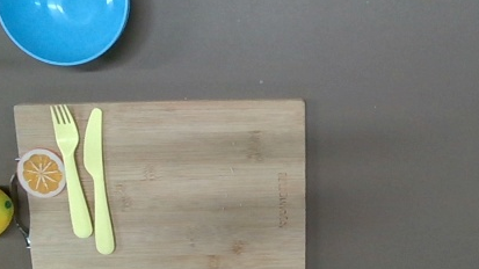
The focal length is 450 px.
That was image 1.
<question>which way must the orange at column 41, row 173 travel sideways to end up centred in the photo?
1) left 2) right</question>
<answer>2) right</answer>
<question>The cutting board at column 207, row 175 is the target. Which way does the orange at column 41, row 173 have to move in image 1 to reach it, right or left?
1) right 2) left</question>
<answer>1) right</answer>
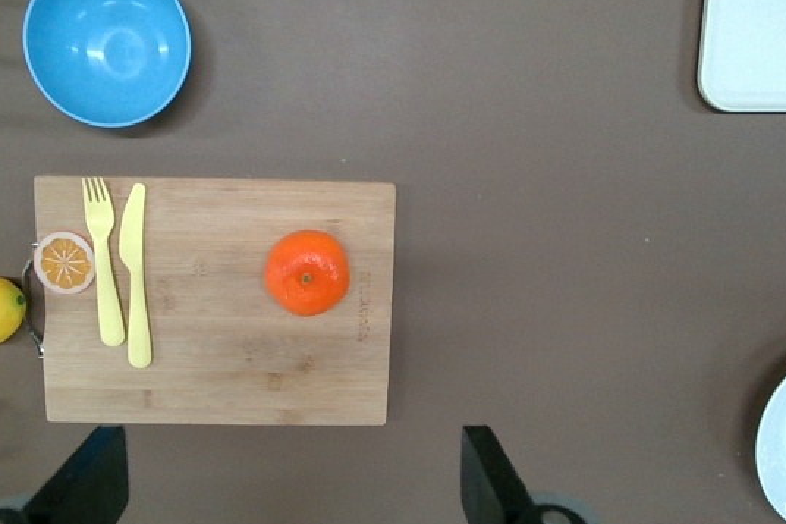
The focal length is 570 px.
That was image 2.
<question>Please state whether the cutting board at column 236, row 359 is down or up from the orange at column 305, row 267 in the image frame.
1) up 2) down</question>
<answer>2) down</answer>
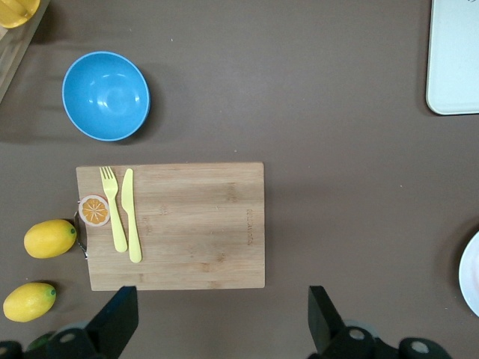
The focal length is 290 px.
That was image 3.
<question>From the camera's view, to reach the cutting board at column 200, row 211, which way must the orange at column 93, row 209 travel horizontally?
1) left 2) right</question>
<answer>2) right</answer>
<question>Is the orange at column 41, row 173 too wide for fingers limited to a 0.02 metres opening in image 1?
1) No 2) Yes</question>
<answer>2) Yes</answer>
